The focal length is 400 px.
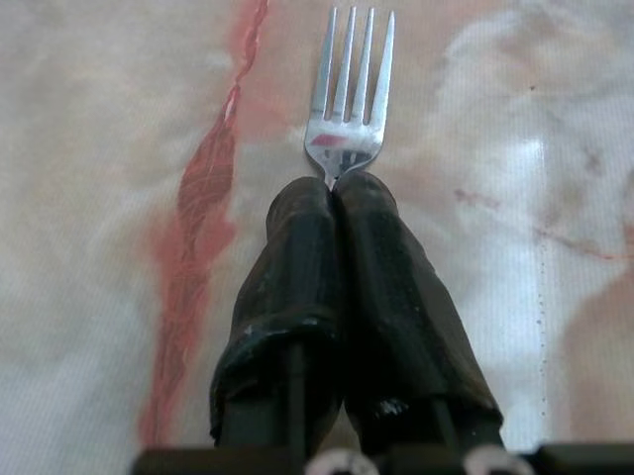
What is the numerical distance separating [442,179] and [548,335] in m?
0.048

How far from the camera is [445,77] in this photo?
128mm

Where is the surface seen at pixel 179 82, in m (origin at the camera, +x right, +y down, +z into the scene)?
(-0.046, -0.052, 0.131)

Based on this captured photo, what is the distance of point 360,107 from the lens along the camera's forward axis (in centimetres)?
12.1

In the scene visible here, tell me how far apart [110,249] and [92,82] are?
63mm

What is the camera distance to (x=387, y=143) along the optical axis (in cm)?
11.8

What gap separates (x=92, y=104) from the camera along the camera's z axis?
0.126 metres

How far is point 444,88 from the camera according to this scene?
126 millimetres

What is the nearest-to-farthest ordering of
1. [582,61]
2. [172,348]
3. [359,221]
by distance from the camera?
1. [359,221]
2. [172,348]
3. [582,61]

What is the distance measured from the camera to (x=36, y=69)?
12.7cm

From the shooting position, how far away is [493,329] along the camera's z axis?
0.095 metres

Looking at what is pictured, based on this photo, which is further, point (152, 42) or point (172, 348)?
point (152, 42)

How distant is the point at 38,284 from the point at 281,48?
0.335ft

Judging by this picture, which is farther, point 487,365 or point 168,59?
point 168,59

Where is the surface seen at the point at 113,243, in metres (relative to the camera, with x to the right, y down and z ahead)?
(-0.055, 0.002, 0.106)

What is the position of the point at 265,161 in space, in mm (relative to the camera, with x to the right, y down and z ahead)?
(-15, -22, 117)

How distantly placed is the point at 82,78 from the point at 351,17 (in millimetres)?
92

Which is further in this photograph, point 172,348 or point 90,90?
point 90,90

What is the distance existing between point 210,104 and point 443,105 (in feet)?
0.246

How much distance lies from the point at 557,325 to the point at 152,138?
126 mm

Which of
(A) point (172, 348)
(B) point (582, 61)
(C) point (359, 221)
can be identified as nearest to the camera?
(C) point (359, 221)

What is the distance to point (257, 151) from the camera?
0.118 m

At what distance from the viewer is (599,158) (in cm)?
11.0
